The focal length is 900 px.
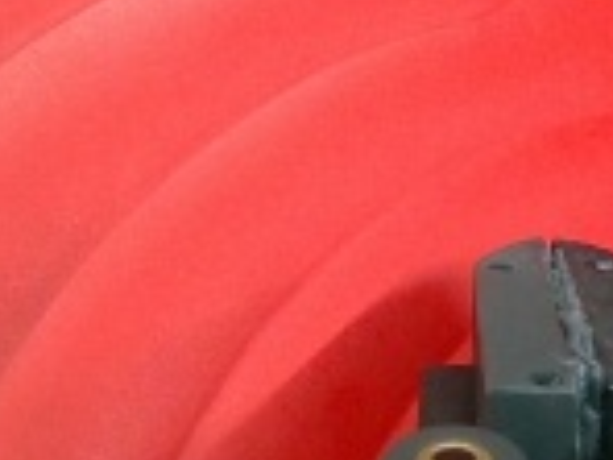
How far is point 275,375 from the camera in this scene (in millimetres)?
117

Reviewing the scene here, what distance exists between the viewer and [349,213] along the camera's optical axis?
0.128 metres

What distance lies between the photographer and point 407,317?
0.409 ft

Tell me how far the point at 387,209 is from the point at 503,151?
0.023m

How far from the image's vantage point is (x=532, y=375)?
7.8 cm

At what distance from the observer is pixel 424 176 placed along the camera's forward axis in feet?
0.435

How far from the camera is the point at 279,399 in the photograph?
0.116 meters

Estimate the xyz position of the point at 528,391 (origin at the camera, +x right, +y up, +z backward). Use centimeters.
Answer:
(1.9, -1.4, -7.5)

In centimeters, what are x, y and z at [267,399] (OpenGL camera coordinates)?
(-0.5, -2.2, -11.5)

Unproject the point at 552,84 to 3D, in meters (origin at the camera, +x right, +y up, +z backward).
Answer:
(0.040, 0.024, -0.144)

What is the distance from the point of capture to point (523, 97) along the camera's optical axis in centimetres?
14.2

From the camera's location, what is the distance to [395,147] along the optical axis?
0.133 meters

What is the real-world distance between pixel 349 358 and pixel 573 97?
59mm

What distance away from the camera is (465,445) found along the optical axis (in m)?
0.072
